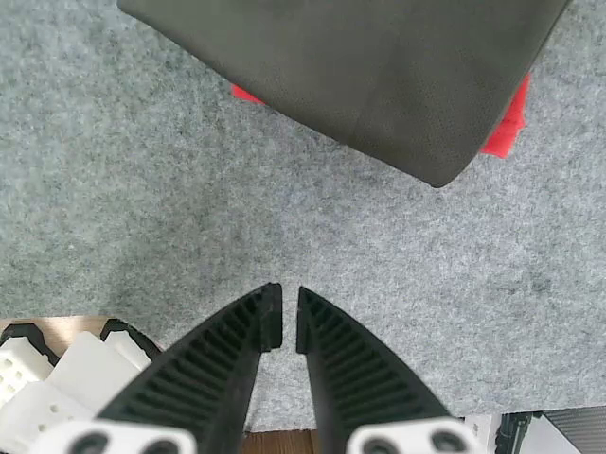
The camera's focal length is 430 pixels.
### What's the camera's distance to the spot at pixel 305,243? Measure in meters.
Roughly 0.252 meters from the viewpoint.

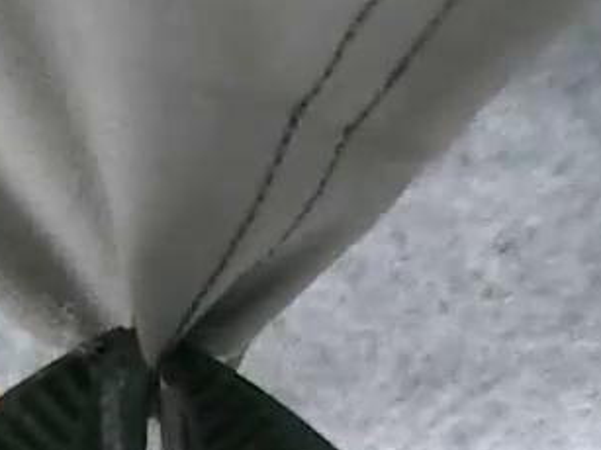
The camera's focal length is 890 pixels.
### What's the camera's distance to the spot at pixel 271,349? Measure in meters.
Roughly 0.214 meters from the viewpoint.

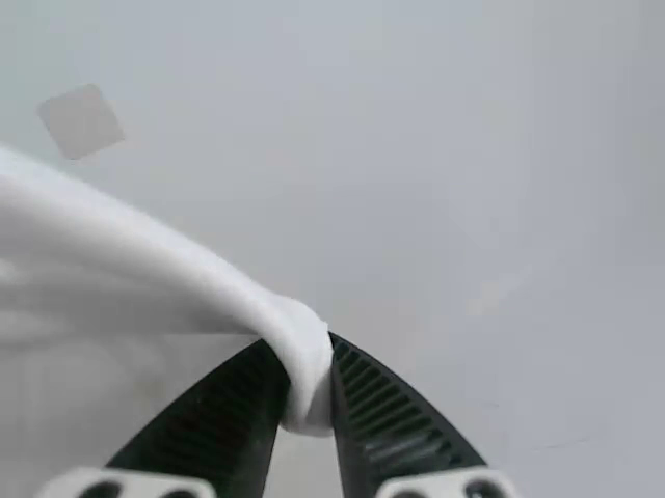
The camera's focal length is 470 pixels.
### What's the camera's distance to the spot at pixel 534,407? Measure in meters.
Roughly 0.353 meters from the viewpoint.

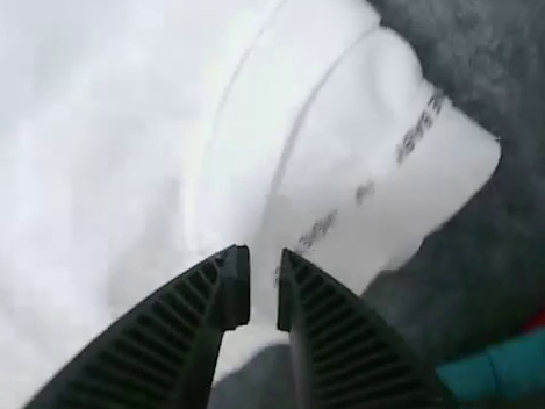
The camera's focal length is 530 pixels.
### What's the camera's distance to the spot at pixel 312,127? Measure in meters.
Roughly 0.153 meters from the viewpoint.

